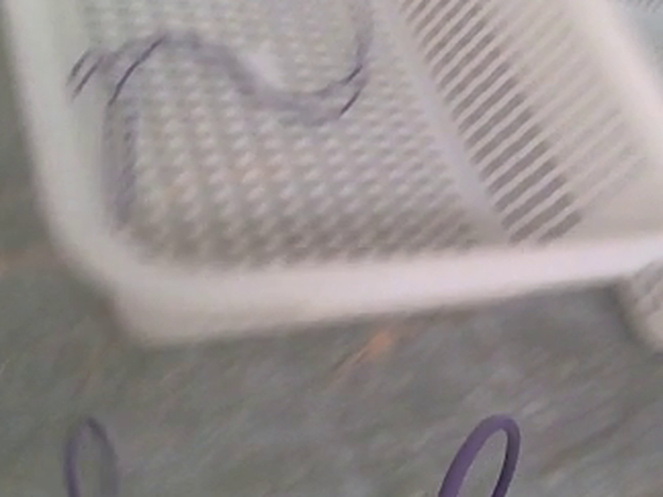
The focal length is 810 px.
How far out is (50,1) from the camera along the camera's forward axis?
0.852ft

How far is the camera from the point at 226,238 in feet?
1.17

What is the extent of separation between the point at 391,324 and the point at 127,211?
0.12 metres

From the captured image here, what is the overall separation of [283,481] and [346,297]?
0.353ft

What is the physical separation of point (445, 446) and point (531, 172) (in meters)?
0.14

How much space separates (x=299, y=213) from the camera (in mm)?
377

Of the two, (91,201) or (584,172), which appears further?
(584,172)

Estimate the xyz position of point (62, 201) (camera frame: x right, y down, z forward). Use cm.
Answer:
(-7.1, -1.2, 22.1)

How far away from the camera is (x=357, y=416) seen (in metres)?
0.34

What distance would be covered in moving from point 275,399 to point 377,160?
5.70 inches

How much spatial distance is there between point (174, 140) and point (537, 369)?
0.20 meters

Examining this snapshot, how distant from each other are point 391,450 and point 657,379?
16.9cm

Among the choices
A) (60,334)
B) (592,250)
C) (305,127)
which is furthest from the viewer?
(305,127)

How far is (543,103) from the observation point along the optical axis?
0.40 m

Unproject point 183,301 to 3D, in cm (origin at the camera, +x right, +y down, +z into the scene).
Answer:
(-3.9, 1.4, 21.8)

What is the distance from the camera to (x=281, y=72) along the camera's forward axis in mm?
423

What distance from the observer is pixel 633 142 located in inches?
13.95

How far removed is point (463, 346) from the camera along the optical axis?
1.240 ft

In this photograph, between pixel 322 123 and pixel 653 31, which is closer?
pixel 322 123

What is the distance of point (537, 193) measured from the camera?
0.39 meters

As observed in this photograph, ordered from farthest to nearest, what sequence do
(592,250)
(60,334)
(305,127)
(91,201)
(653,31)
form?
(653,31) → (305,127) → (60,334) → (592,250) → (91,201)

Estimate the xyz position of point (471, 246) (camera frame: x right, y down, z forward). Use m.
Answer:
(0.071, -0.001, 0.405)
